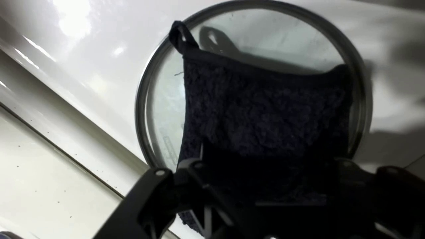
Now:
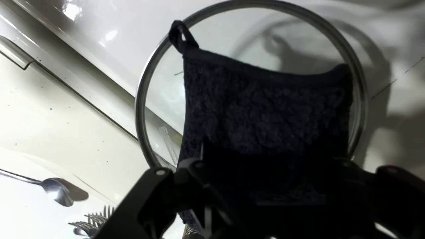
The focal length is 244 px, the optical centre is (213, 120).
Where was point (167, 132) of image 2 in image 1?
hidden
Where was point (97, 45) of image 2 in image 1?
[57, 65]
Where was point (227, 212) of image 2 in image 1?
on the gripper
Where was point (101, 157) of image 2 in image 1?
[63, 211]
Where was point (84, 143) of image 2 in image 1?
[40, 192]
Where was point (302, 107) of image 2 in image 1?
moved
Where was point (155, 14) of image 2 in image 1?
[134, 25]
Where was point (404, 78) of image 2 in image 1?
out of view
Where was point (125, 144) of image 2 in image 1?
[93, 195]
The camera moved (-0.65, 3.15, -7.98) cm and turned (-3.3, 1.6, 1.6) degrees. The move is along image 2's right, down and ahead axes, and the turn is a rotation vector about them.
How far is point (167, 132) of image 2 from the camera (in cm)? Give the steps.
Match in image 1: hidden, so can't triangulate
Depth ≈ 32.3 cm
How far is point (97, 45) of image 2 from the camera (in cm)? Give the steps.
Match in image 1: (57, 65)
Lens distortion: small
Corrected for the turn = (57, 65) rotated by (3.3, -1.6, -1.6) degrees = (43, 53)
Parallax in x = 43 − 97 = -54 px
Pixels from centre = 43 − 213 = -170 px
Depth = (focal length × move right − pixels from centre × move ahead) / parallax = (244 × (-0.65) − (-170) × (-7.98)) / (-54) = (-158.6 − 1356.6) / (-54) = -1515.2 / (-54) = 28.1 cm
